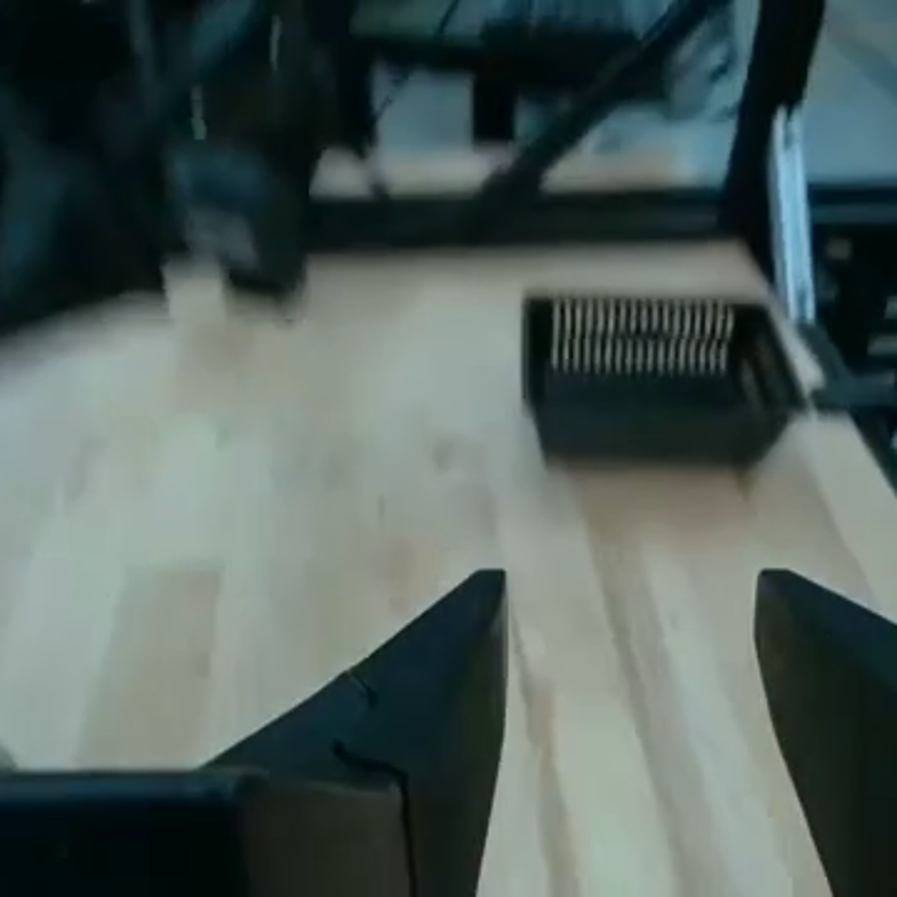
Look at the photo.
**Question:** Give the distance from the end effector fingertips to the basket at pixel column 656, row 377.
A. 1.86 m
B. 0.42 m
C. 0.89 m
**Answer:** B. 0.42 m

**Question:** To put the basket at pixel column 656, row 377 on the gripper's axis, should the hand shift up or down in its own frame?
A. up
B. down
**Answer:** B. down

